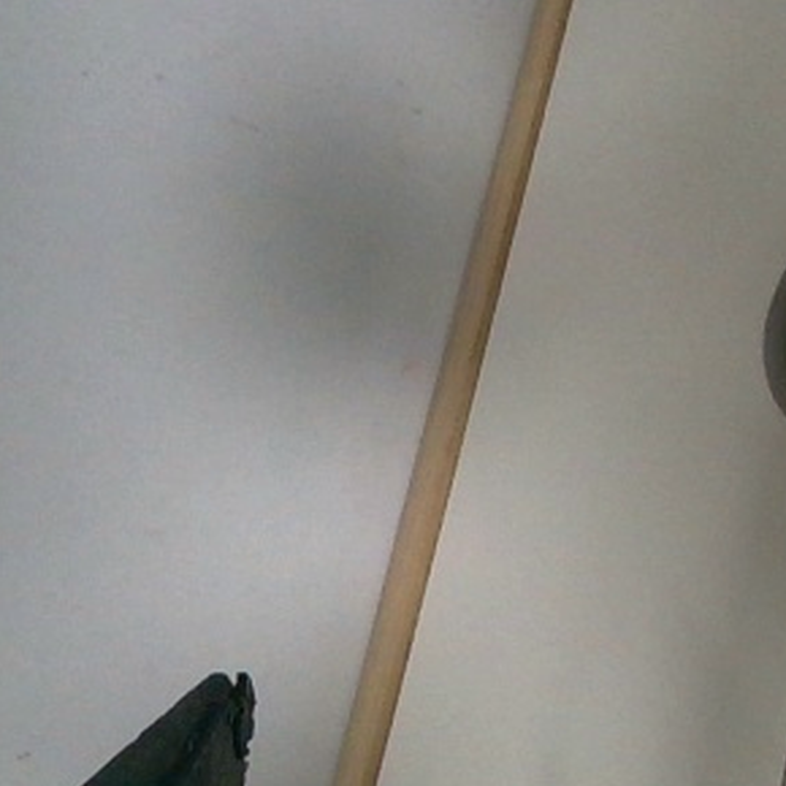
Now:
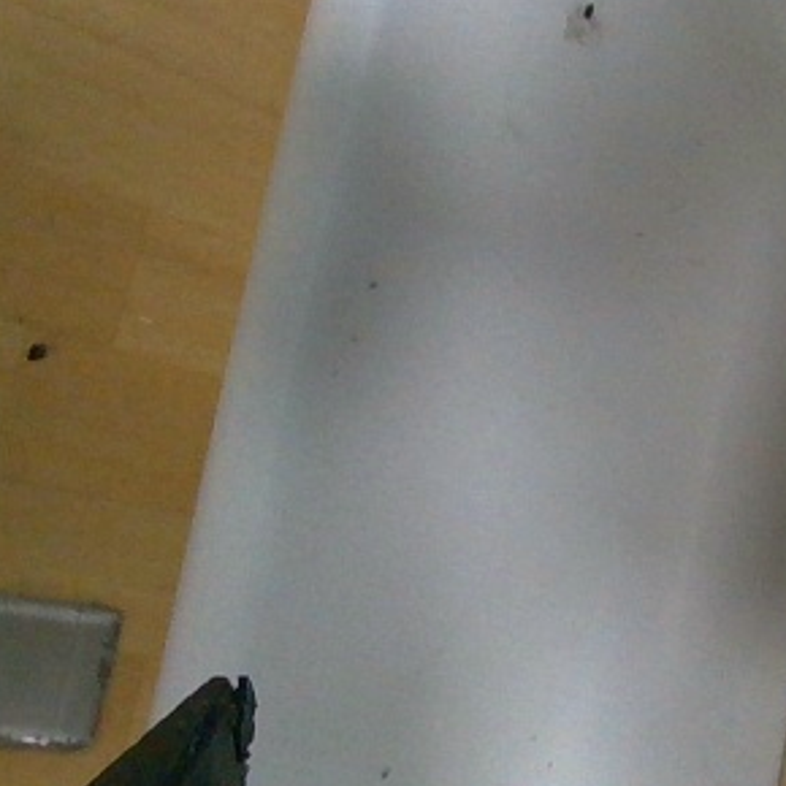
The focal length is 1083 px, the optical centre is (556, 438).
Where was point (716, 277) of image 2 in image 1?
[272, 146]
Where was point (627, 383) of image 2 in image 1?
[130, 254]
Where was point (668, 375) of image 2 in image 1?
[193, 252]
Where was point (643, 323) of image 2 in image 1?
[159, 185]
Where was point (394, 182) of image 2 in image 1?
out of view
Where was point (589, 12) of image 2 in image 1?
out of view
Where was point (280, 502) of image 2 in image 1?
out of view
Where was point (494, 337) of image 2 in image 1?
out of view
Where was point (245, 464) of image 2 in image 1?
out of view
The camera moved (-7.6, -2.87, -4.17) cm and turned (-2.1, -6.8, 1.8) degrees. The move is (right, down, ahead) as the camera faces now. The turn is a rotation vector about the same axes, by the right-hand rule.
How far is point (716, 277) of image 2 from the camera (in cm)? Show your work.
In image 1: (272, 146)
Lens distortion: small
Without the rotation = (272, 146) rotated by (2.1, 6.8, -1.8) degrees = (394, 118)
Disparity in x = 394 - 716 = -322 px
Pixels from centre = 394 - 556 = -162 px
Depth = (focal length * move right - pixels from centre * move ahead) / disparity = (1083 * (-7.6) - (-162) * (-4.17)) / (-322) = (-8230.8 - 675.54) / (-322) = -8906.34 / (-322) = 27.7 cm
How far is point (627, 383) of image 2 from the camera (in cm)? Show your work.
In image 1: (130, 254)
Lens distortion: small
Without the rotation = (130, 254) rotated by (2.1, 6.8, -1.8) degrees = (264, 232)
Disparity in x = 264 - 627 = -363 px
Pixels from centre = 264 - 556 = -292 px
Depth = (focal length * move right - pixels from centre * move ahead) / disparity = (1083 * (-7.6) - (-292) * (-4.17)) / (-363) = (-8230.8 - 1217.64) / (-363) = -9448.44 / (-363) = 26.0 cm
